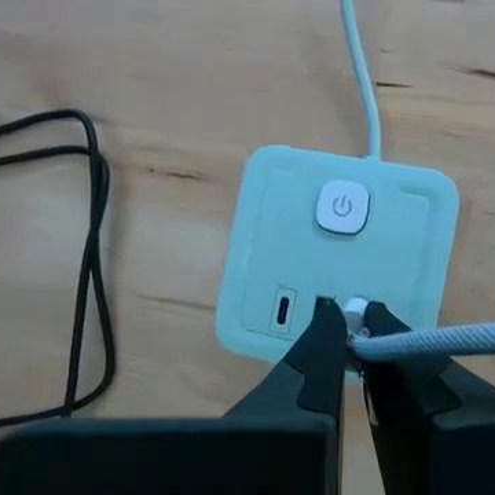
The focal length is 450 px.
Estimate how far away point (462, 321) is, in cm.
20.7
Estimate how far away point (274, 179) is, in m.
0.137
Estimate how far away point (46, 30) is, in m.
0.250
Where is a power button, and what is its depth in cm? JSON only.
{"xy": [343, 211], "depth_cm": 13.1}
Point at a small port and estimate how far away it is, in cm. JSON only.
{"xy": [282, 310], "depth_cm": 13.5}
